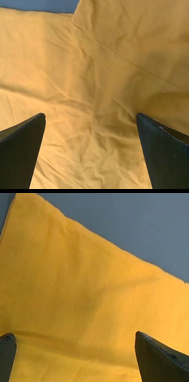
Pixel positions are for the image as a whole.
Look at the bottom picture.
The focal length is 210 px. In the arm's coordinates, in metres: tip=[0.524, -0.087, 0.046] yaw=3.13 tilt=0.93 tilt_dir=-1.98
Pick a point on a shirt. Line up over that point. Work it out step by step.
Shirt: at (80, 305)
Where the gripper would land: (61, 333)
Gap right in the image ≈ 0.017 m
Gap up in the image ≈ 0.022 m
Image right, in the arm's axes = (cos(yaw), sin(yaw)) = (cos(3.13), sin(3.13)) = (-1.000, 0.012)
Image up, in the arm's axes = (-sin(yaw), cos(yaw)) = (-0.012, -1.000)
Move = gap right × image right + gap up × image up = 0.017 × (-1.000, 0.012) + 0.022 × (-0.012, -1.000) = (-0.017, -0.022) m
Target = tip + move = (0.524, -0.087) + (-0.017, -0.022) = (0.507, -0.109) m
Distance to move = √((-0.017)² + (-0.022)²) = 0.028 m
Lined up to begin with (within 0.02 m)? 0.028 ≥ 0.02, so no
